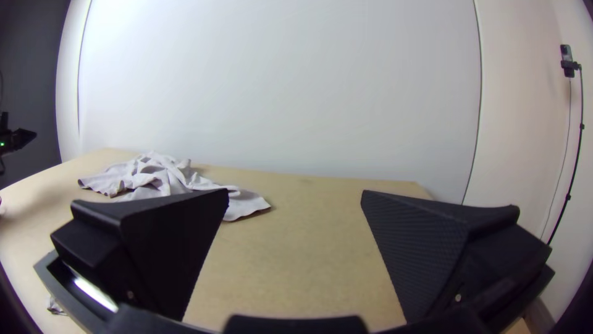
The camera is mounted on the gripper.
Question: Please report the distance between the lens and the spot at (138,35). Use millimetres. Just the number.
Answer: 581

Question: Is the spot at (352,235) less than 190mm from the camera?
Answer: No

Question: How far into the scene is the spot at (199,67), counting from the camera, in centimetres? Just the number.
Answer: 58.3

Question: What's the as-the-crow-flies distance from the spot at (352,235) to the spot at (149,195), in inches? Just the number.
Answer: 15.6

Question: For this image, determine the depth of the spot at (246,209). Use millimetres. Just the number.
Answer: 362

